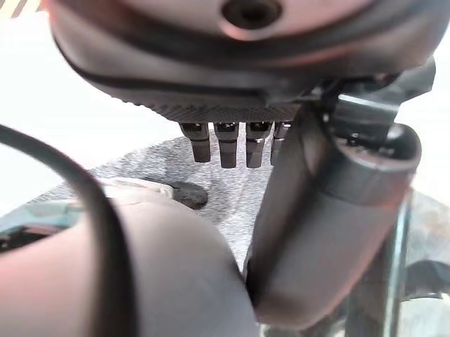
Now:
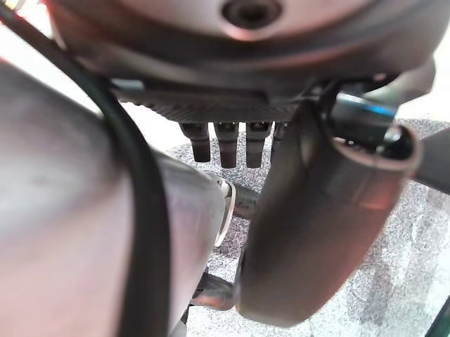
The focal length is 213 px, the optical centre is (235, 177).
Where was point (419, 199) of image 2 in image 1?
hidden
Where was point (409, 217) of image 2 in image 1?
hidden
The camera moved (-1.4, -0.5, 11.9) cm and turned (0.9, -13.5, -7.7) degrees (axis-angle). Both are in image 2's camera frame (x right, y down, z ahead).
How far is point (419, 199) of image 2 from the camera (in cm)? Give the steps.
Match in image 1: hidden, so can't triangulate
Depth by eye ≈ 53.3 cm
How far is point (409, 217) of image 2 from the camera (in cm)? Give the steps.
Match in image 1: hidden, so can't triangulate
Depth by eye ≈ 53.2 cm
